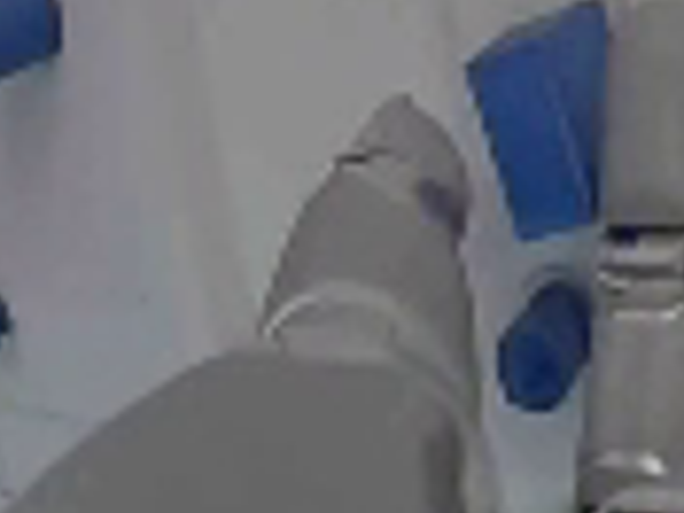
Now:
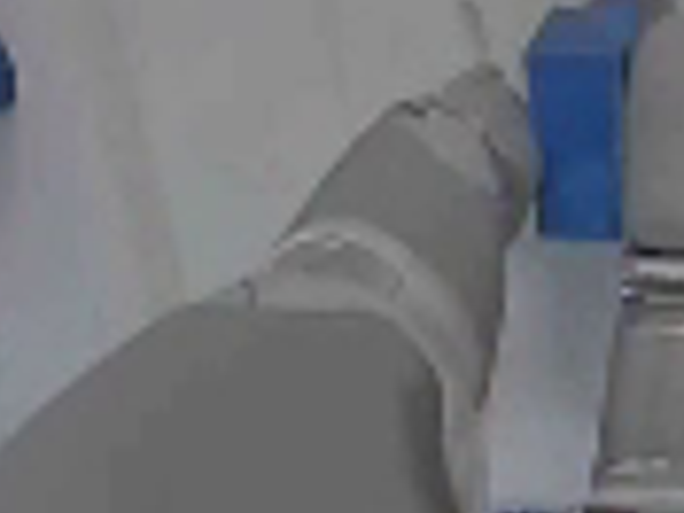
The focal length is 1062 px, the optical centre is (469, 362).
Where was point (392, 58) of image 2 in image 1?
out of view
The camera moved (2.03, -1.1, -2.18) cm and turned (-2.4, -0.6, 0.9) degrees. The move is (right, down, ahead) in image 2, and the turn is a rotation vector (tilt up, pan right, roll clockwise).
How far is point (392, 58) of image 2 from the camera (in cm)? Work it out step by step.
In image 1: out of view, so can't triangulate
Depth ≈ 17.5 cm
